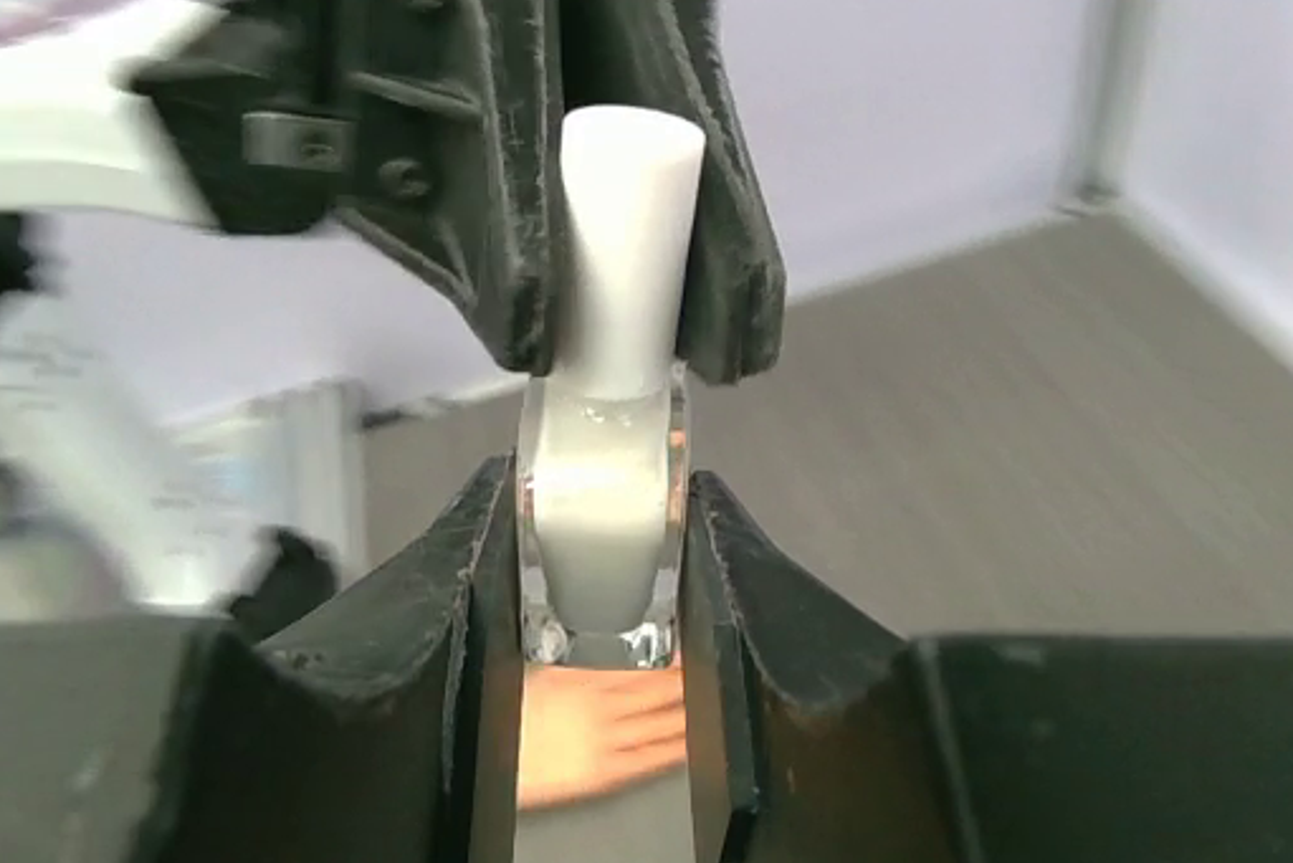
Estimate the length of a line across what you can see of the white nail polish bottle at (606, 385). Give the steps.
Real size ≈ 1.8 cm
Endpoints: (532, 382), (681, 389)
Apparent size = √((681 - 532)² + (389 - 382)²) = 149 px
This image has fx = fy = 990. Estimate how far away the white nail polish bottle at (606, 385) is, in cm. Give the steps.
Depth = focal length · real size / apparent size = 990 · 1.8 / 149 = 12.0 cm
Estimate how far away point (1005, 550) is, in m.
0.652
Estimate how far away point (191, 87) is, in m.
0.275
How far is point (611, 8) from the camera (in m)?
0.130
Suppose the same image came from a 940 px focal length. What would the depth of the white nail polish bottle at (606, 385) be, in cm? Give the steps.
Depth = focal length · real size / apparent size = 940 · 1.8 / 149 = 11.4 cm
